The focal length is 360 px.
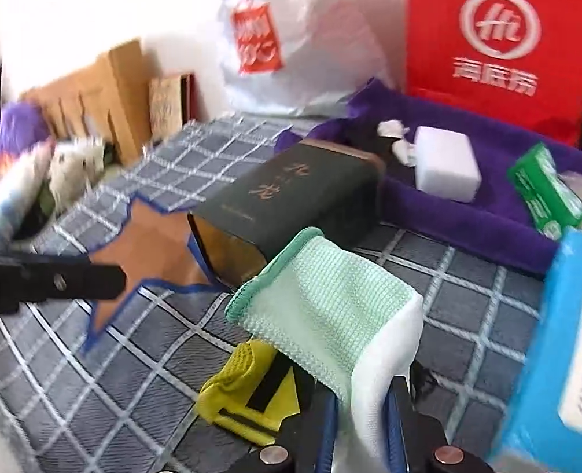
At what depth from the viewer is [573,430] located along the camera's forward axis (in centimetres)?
8.9

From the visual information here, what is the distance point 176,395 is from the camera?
0.190m

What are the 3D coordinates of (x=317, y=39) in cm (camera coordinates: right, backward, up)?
(2.0, -36.7, 22.9)

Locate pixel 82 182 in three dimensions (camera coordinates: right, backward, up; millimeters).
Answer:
(-647, -958, 188)

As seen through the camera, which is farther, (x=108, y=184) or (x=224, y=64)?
(x=224, y=64)

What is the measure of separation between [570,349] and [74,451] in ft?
0.942

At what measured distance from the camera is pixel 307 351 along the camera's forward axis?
116 millimetres

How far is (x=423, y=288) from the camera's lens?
0.740 ft

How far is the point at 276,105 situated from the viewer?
474 mm

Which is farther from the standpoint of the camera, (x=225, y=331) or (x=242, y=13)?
(x=242, y=13)

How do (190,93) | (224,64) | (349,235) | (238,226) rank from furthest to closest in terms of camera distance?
1. (190,93)
2. (224,64)
3. (349,235)
4. (238,226)

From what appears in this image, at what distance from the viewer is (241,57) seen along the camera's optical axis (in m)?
0.438

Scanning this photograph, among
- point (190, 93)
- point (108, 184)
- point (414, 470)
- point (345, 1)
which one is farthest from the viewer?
point (190, 93)

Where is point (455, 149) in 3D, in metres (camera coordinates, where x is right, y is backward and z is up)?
(0.146, -0.296, 0.085)

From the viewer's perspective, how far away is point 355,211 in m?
0.241

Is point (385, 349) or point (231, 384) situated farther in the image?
point (231, 384)

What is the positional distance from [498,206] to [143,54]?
3.163 feet

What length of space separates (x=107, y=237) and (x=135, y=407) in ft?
0.649

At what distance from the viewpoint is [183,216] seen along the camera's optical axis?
0.332 meters

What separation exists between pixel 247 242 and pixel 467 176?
0.191 m

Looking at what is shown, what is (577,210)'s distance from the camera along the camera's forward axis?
0.677 ft

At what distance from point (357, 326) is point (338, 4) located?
388 mm

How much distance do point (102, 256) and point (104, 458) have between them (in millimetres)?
196
